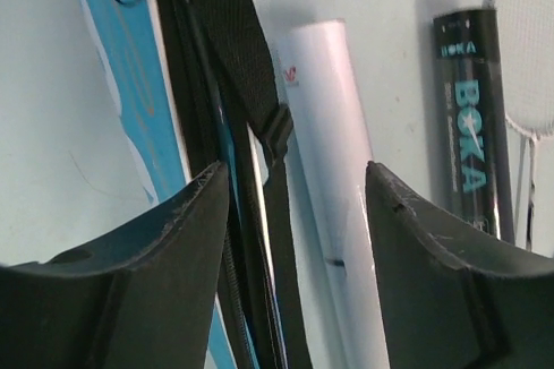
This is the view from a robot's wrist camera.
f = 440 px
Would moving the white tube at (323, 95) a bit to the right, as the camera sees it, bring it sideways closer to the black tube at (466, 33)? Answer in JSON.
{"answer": "yes"}
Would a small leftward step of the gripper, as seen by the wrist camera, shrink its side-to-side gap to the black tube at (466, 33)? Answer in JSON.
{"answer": "no"}
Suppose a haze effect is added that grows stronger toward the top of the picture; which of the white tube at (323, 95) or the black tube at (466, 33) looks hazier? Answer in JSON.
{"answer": "the black tube"}
